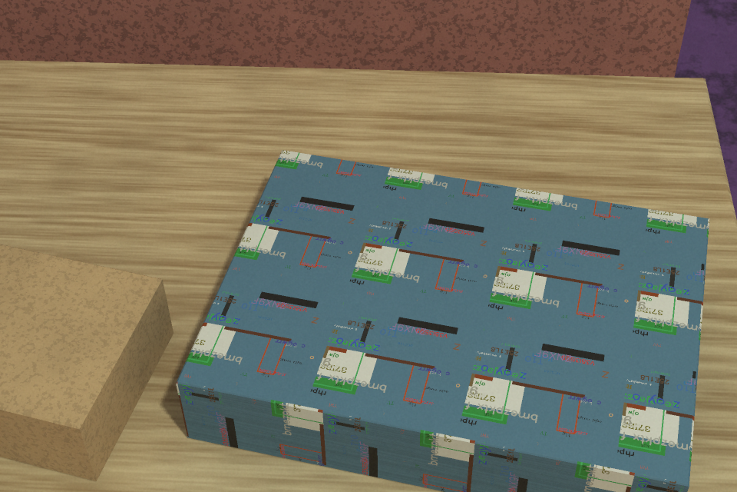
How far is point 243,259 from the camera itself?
20.99 inches

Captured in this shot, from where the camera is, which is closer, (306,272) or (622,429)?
(622,429)

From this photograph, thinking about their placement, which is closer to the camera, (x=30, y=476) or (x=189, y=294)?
(x=30, y=476)

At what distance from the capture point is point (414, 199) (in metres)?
0.559

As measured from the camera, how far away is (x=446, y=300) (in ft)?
1.688

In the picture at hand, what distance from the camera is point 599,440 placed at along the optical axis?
46.3 cm

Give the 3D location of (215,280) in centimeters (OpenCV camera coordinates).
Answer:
(-7.5, 1.7, 57.9)

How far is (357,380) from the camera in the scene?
1.592 ft

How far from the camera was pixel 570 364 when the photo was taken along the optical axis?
48.9 centimetres

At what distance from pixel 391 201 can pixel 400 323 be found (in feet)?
0.248

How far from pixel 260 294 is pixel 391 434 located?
0.090 meters

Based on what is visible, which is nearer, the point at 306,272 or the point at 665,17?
the point at 306,272

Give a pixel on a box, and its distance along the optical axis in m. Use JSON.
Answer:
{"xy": [454, 334], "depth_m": 0.501}

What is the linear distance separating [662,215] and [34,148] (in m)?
0.338

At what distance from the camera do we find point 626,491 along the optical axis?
46.1cm

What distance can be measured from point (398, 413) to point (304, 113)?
24.5 centimetres

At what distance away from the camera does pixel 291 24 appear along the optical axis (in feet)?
2.661

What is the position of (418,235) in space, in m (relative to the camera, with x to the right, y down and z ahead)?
(0.023, -0.005, 0.542)
